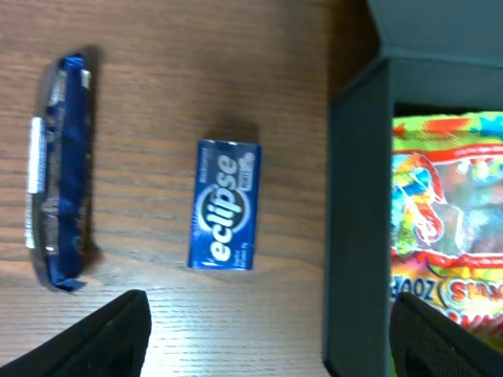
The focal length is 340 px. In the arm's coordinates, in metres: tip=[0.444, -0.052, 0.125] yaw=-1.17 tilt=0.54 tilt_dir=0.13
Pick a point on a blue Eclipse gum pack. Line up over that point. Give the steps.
Blue Eclipse gum pack: at (228, 160)
Spot straight below the gripper: (237, 257)
Gap right in the picture ~ -0.006 m
Gap up in the picture ~ 0.058 m
Picture right, in the arm's axes = (cos(yaw), sin(yaw)) = (cos(-1.17), sin(-1.17)) = (0.390, -0.921)
Picture up, in the arm's axes = (-sin(yaw), cos(yaw)) = (0.921, 0.390)
Move = gap right * picture right + gap up * picture up = -0.006 * (0.390, -0.921) + 0.058 * (0.921, 0.390) = (0.051, 0.028) m
New position = tip + move = (0.444, -0.052) + (0.051, 0.028) = (0.495, -0.024) m
Distance to move = sqrt(0.051**2 + 0.028**2) = 0.058 m
Lined up before moving (within 0.02 m)? 0.058 >= 0.02, so no
